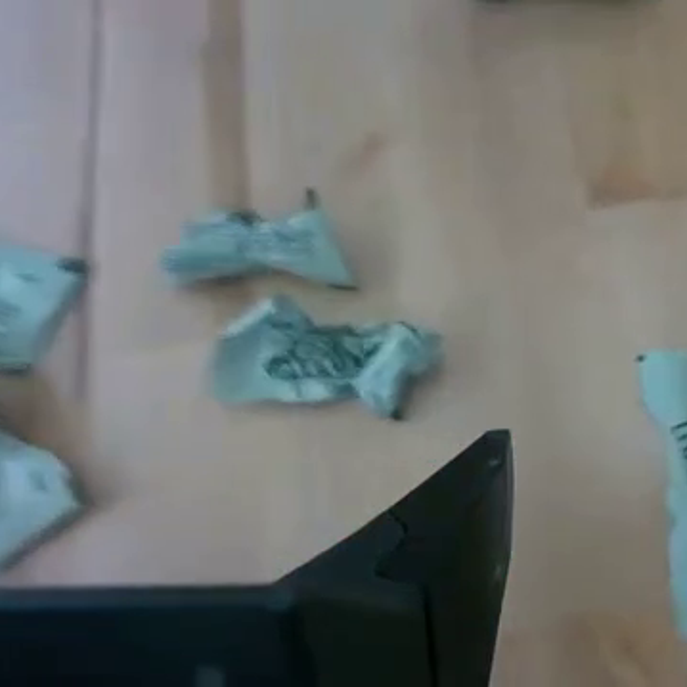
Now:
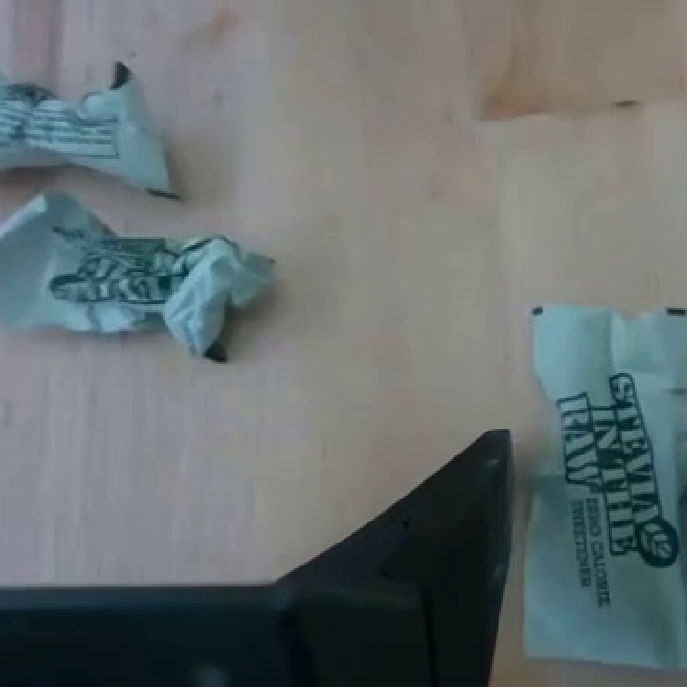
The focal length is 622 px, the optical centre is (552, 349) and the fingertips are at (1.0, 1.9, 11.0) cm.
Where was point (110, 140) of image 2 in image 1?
[307, 250]
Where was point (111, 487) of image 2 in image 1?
[323, 524]
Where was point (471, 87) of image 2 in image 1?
[581, 181]
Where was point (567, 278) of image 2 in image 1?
[673, 331]
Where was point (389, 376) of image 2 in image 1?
[536, 420]
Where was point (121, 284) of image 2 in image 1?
[324, 363]
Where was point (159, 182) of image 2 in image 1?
[342, 278]
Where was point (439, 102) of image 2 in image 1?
[555, 195]
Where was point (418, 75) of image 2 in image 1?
[537, 175]
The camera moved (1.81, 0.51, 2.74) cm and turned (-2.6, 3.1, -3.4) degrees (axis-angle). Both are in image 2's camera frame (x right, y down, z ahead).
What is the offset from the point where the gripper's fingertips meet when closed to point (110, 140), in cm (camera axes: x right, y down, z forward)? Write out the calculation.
Same point in image 1: (307, 250)
Lens distortion: small
With the camera's turn undone = (307, 250) rotated by (2.6, -3.1, 3.4) degrees = (272, 202)
Shift in x = 272 - 110 = 162 px
Pixels from centre = 272 - 552 = -280 px
Depth = (focal length * move right - pixels from centre * move ahead) / shift = (622 * 1.81 - (-280) * 2.74) / 162 = (1125.82 - (-767.2)) / 162 = 1893.02 / 162 = 11.7 cm
Right of the camera: about -8.5 cm
Down from the camera: about -4.0 cm
Offset = (right, down, depth) - fingertips = (-8.5, -4.0, 11.7) - (1.0, 1.9, 11.0) = (-9.5, -5.9, 0.7) cm
Between the fingers? no
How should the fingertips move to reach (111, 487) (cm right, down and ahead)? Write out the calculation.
Same point in image 1: (323, 524)
Lens distortion: small
With the camera's turn undone = (323, 524) rotated by (2.6, -3.1, 3.4) degrees = (277, 482)
Shift in x = 277 - 111 = 166 px
Pixels from centre = 277 - 552 = -275 px
Depth = (focal length * move right - pixels from centre * move ahead) / shift = (622 * 1.81 - (-275) * 2.74) / 166 = (1125.82 - (-753.5)) / 166 = 1879.32 / 166 = 11.3 cm
Right of the camera = (x - centre x) * depth / focal length = (111 - 552) * 11.3 / 622 = -8.0 cm
Down from the camera = (y - centre y) * depth / focal length = (487 - 349) * 11.3 / 622 = 2.5 cm
Offset = (right, down, depth) - fingertips = (-8.0, 2.5, 11.3) - (1.0, 1.9, 11.0) = (-9.0, 0.6, 0.3) cm
Between the fingers? no
